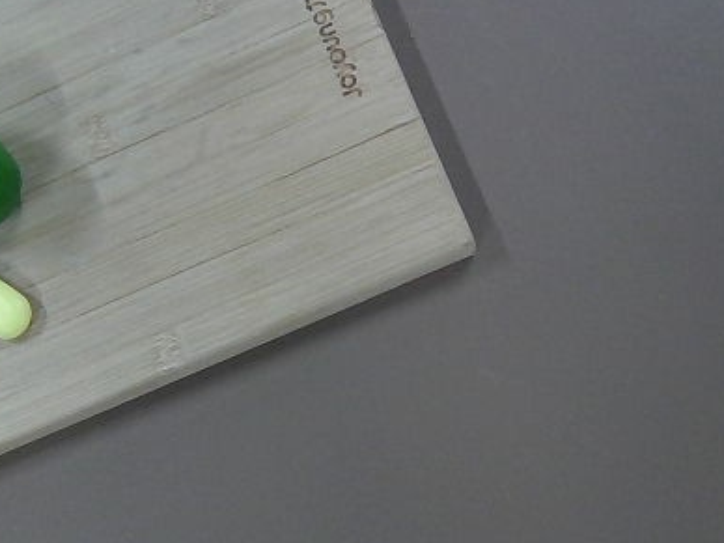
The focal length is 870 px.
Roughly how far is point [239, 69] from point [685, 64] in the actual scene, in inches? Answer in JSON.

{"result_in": 8.0}

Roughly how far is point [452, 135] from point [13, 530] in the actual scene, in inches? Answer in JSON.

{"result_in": 10.7}

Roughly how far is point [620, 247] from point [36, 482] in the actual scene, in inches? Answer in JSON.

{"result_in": 11.3}

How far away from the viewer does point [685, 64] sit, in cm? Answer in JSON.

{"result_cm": 39.2}

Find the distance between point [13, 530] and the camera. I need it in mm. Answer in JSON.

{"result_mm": 400}

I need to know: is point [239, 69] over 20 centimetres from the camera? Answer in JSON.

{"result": true}

